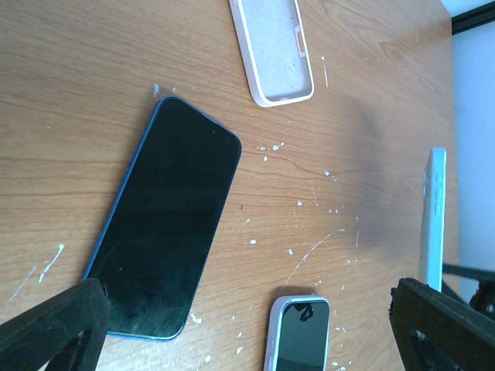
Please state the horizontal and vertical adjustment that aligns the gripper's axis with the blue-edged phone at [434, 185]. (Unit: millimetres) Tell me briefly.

You'd move 176 millimetres right and 47 millimetres down.

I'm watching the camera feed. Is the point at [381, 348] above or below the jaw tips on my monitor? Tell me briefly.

In the photo, the point at [381, 348] is below the jaw tips.

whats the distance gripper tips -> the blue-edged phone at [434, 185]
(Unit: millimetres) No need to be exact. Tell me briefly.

About 263 millimetres straight-line.

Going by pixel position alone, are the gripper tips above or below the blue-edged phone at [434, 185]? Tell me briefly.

The gripper tips appear below the blue-edged phone at [434, 185] in the picture.

